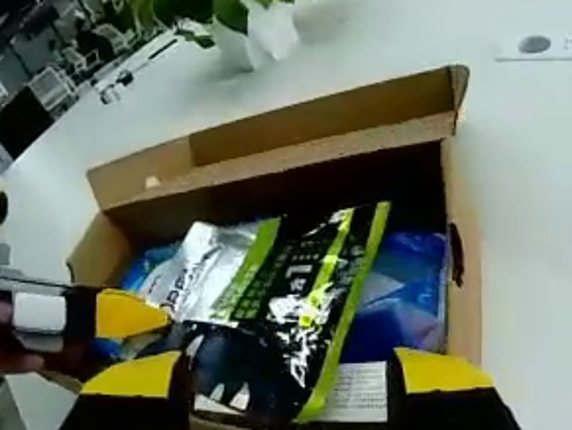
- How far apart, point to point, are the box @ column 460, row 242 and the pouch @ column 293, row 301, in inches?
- They're about 3.3 in apart.
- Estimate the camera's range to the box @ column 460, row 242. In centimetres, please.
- Estimated at 16.9 cm.
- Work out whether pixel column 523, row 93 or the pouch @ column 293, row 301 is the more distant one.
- It's pixel column 523, row 93.
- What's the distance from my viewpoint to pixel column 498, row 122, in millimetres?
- 318 mm, roughly.
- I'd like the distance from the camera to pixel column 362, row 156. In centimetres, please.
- Estimated at 22.6 cm.
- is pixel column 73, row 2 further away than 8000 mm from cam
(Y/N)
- N
